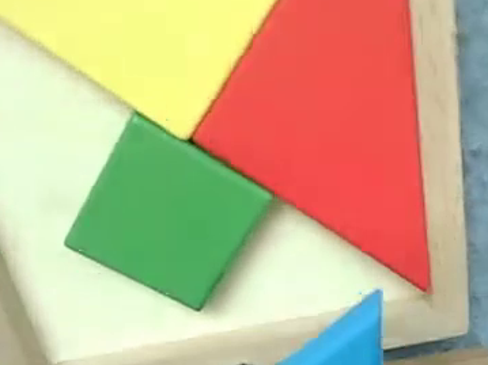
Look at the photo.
Check whether the width of the green square at (169, 213) is under 6 cm. True or false? -> True.
Estimate the true distance between the red triangle at (336, 110) and the green square at (169, 213). -> Between the red triangle at (336, 110) and the green square at (169, 213), the distance is 4.3 cm.
distance the large yellow triangle at (133, 3) and the square wooden tray at (443, 149) -> The straight-line distance between the large yellow triangle at (133, 3) and the square wooden tray at (443, 149) is 7.0 cm.
